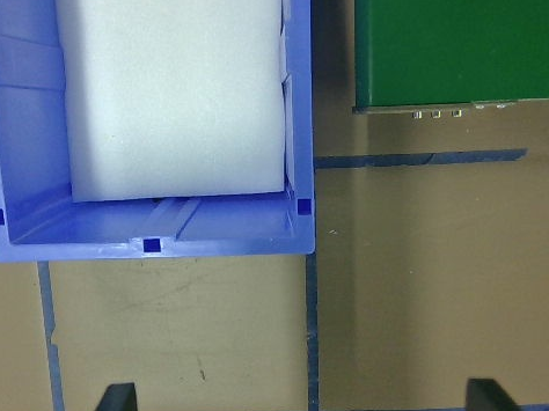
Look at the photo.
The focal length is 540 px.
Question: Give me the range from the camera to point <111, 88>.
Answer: It's roughly 41cm from the lens.

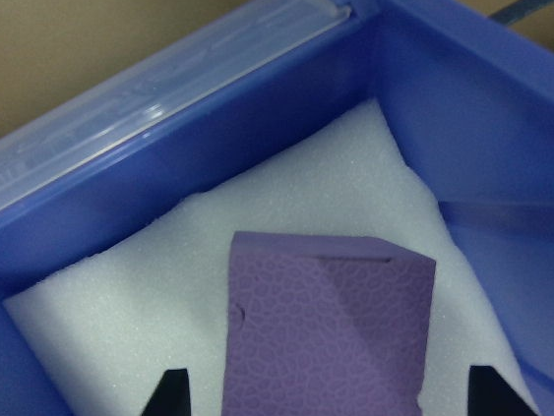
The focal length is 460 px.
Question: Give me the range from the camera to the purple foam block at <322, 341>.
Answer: It's roughly 13cm from the lens.

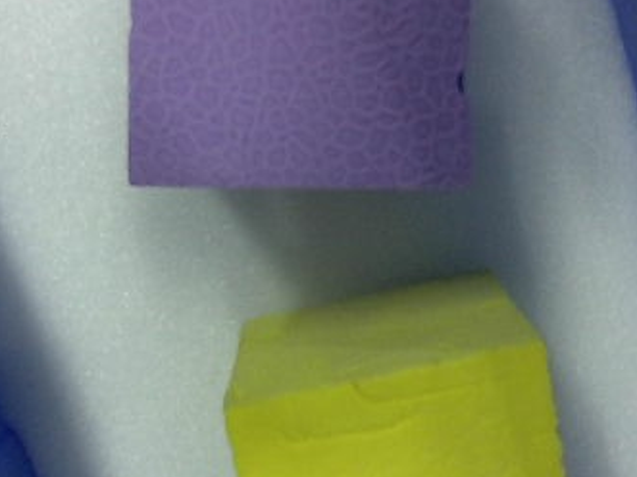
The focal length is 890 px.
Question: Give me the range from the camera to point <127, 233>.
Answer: It's roughly 22cm from the lens.

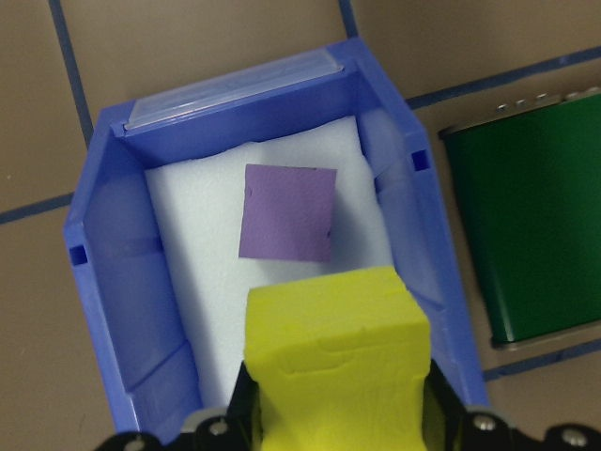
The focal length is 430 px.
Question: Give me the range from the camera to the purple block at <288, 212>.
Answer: It's roughly 31cm from the lens.

